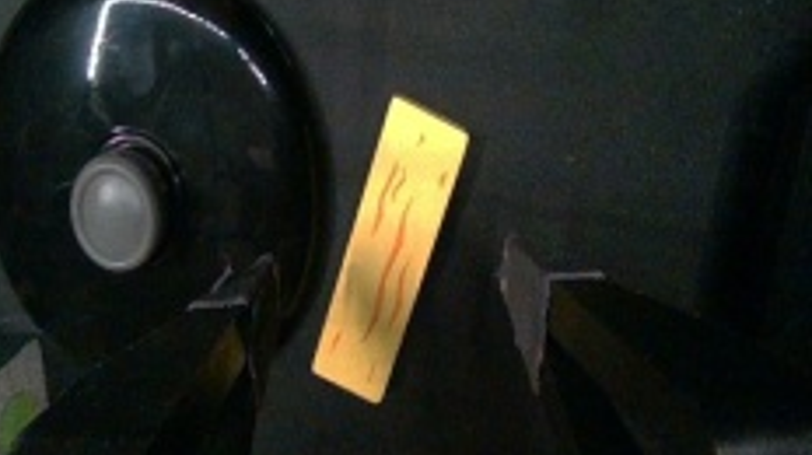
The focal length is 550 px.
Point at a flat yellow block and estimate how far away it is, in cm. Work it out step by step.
Position in the image: (397, 201)
Opposite edges: (351, 237), (427, 263)
Apparent size = √((427 - 351)² + (263 - 237)²) = 80 px
True size ≈ 2.5 cm
Distance from the camera = focal length × true size / apparent size = 550 × 2.5 / 80 = 17.2 cm
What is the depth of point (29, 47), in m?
0.164
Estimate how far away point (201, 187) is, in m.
0.168
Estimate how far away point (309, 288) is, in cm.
18.6
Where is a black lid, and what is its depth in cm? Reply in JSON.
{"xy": [134, 169], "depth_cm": 15.5}
